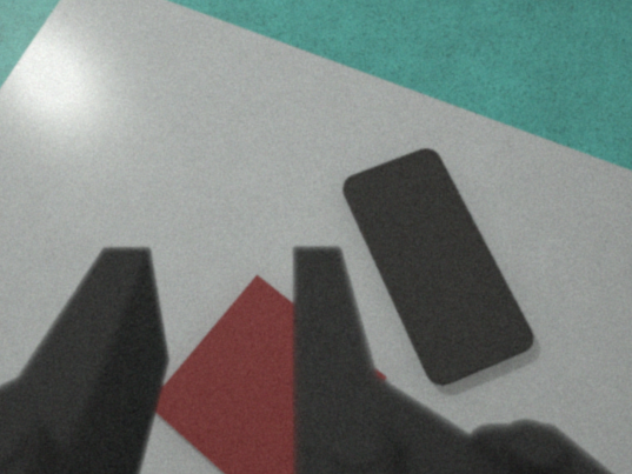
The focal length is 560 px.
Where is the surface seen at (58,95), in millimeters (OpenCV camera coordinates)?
(-187, -102, 398)

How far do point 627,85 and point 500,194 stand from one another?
0.432 ft

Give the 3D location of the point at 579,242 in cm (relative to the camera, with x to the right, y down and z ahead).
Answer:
(17.3, 0.4, 37.5)

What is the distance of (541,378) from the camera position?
348mm

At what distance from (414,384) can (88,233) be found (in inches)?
9.16

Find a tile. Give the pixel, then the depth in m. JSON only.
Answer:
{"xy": [243, 396], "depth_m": 0.332}

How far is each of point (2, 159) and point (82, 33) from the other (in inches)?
4.44

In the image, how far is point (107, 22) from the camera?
418 millimetres

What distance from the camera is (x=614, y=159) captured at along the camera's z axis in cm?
39.4

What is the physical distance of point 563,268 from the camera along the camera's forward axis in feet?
1.211

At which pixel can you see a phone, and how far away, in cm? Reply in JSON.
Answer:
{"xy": [437, 267], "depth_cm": 35.8}

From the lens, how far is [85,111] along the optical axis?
15.54 inches

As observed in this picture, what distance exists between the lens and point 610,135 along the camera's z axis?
1.310ft

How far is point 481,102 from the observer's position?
1.328ft

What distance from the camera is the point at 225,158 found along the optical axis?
15.21 inches
